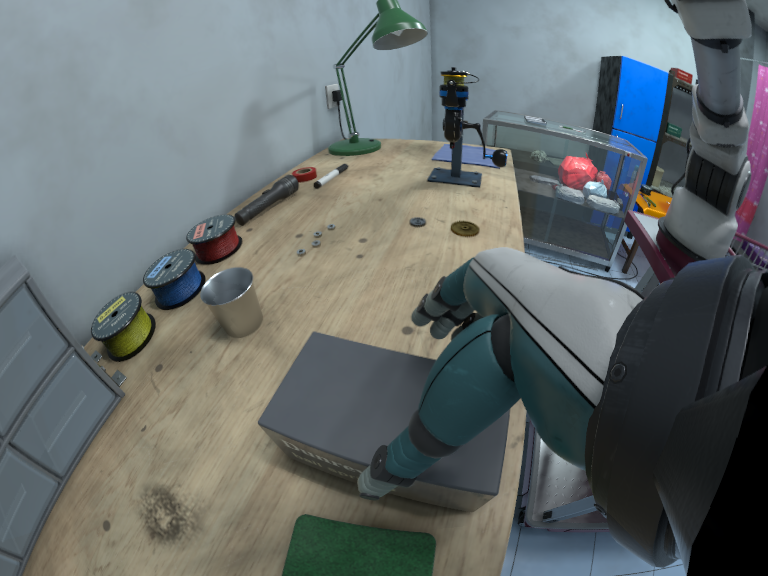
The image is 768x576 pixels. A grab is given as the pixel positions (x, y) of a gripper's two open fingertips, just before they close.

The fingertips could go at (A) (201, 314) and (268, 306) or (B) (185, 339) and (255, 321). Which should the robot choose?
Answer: A

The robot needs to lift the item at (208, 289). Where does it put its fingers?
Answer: [[203, 321], [267, 288]]

